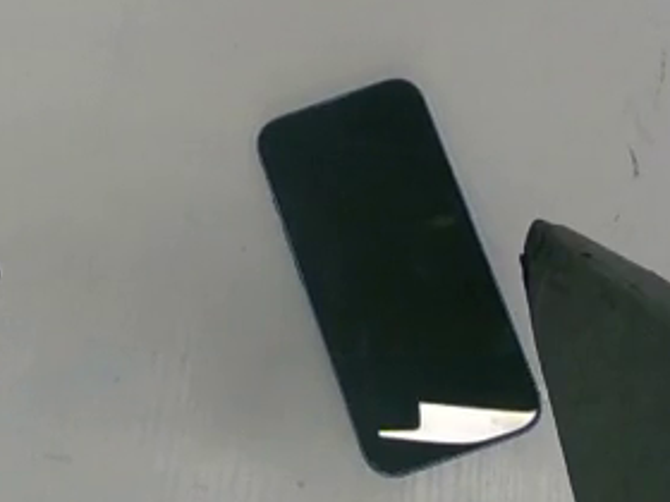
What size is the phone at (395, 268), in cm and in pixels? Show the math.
Real size ≈ 14.6 cm
Endpoints: (335, 98), (461, 454)
Size in the image = √((461 − 335)² + (454 − 98)²) = 378 px
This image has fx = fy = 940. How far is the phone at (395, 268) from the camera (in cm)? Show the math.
Depth = focal length × real size / size in the image = 940 × 14.6 / 378 = 36.3 cm
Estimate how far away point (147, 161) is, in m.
0.391
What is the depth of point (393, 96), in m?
0.383
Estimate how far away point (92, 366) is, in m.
0.371
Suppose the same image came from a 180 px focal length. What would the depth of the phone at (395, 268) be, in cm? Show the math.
Depth = focal length × real size / size in the image = 180 × 14.6 / 378 = 7.0 cm
